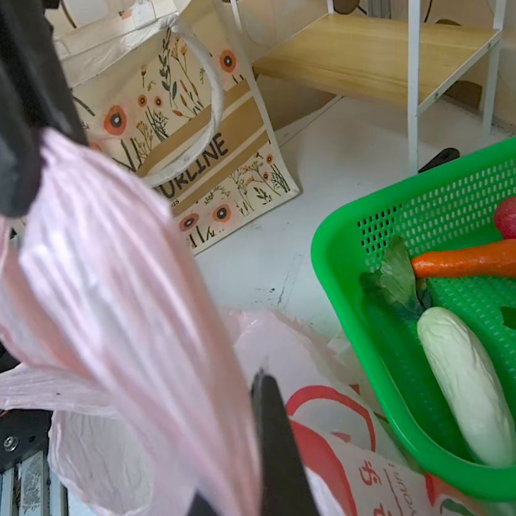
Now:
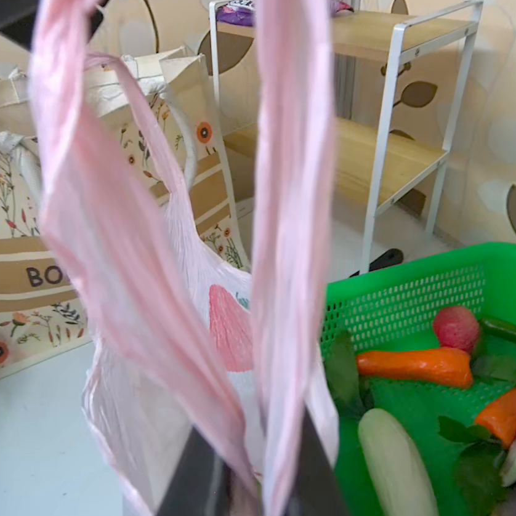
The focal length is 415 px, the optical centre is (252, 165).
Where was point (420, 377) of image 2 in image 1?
[482, 272]
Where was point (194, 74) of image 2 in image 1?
[206, 1]
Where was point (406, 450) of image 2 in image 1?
[466, 343]
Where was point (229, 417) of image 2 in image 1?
moved
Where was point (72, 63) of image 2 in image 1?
moved
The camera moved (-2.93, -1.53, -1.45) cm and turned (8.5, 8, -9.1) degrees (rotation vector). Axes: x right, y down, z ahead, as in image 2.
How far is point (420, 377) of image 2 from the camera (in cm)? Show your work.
Match in image 1: (482, 272)
Lens distortion: small, but non-square pixels can throw off triangulation
Estimated depth ≈ 45.7 cm
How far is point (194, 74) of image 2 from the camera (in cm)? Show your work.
Match in image 1: (206, 1)
Lens distortion: small, but non-square pixels can throw off triangulation
Estimated depth ≈ 52.3 cm
